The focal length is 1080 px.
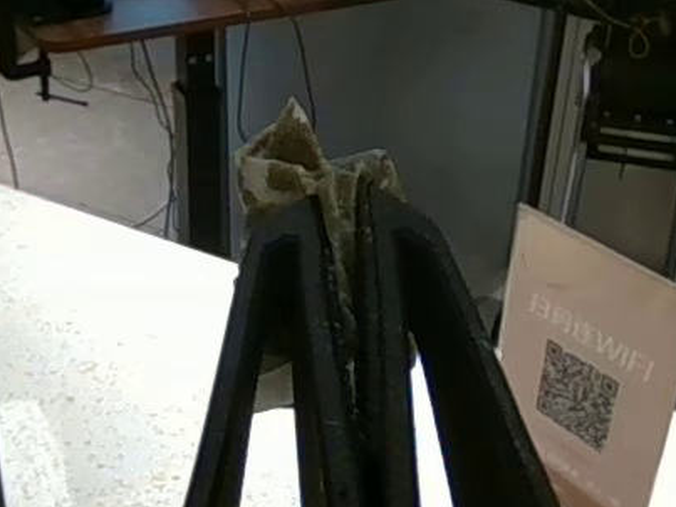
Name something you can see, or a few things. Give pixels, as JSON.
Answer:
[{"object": "tea bag", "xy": [284, 158]}]

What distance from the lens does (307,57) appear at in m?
1.801

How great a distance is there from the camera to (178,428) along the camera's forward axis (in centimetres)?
60.9

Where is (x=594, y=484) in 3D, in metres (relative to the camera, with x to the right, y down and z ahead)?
(0.123, 0.114, 0.534)

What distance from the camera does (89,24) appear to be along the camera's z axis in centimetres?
134.0

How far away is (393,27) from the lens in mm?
1708

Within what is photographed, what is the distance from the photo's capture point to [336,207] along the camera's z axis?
124mm

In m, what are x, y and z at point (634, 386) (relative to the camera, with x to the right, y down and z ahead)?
(0.131, 0.061, 0.493)

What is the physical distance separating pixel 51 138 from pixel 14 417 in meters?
2.312

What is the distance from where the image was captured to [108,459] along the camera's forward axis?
58.7 centimetres

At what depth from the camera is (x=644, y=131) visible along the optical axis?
1.331 m

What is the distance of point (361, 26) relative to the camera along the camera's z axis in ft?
5.694
